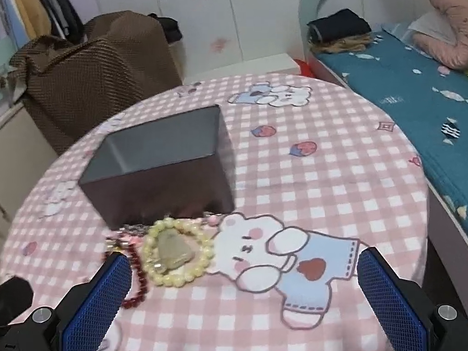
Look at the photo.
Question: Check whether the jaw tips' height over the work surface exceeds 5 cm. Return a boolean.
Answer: True

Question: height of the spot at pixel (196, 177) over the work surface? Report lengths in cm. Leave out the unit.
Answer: 4.8

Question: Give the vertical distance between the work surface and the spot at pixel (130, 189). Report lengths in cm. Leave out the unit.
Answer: 4.9

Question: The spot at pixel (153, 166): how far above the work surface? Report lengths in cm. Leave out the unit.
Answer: 6.7

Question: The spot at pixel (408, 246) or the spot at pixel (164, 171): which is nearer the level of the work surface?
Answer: spot at pixel (408, 246)

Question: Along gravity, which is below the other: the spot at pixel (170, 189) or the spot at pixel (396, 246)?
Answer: spot at pixel (396, 246)

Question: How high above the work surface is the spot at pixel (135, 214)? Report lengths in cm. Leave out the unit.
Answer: 1.7

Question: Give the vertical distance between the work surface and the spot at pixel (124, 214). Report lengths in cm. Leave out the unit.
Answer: 1.9

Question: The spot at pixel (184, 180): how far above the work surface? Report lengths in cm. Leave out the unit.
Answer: 4.7

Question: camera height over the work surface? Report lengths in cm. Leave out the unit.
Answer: 19.0

